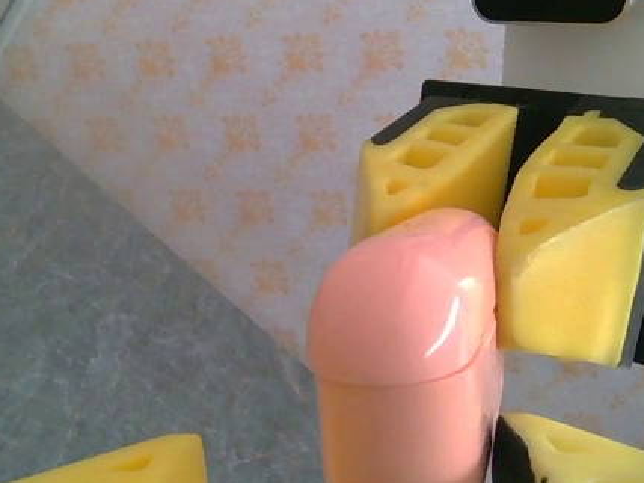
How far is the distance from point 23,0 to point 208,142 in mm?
292

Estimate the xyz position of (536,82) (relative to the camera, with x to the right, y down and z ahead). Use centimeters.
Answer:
(6.5, -4.8, 17.6)

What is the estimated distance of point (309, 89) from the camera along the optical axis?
2.302 ft

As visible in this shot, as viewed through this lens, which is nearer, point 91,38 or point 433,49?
point 433,49

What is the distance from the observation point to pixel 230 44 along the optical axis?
0.71 m

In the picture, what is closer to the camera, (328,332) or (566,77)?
(328,332)

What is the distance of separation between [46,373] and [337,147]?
39.9cm

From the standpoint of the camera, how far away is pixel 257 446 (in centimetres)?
58.0

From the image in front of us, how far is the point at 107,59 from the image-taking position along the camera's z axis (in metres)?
0.74

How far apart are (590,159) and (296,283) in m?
0.66

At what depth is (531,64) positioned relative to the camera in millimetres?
175

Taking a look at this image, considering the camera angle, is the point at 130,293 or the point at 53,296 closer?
the point at 53,296

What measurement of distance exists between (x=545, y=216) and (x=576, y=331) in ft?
0.07

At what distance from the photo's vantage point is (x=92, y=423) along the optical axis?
0.48 m

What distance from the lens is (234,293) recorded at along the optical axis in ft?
2.61

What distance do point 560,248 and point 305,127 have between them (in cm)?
63.7

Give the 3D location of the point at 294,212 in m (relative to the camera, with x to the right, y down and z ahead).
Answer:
(-0.034, -0.037, 0.746)

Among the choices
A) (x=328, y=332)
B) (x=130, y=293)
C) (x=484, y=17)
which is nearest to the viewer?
(x=328, y=332)

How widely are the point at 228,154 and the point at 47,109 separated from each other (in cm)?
25.4

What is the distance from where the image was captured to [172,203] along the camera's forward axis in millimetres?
778

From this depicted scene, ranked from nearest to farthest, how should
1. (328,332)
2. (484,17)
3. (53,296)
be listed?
(328,332)
(484,17)
(53,296)

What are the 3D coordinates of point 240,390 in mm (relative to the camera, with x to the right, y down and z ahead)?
(-85, 155, 626)

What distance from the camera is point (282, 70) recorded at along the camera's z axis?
2.305 feet
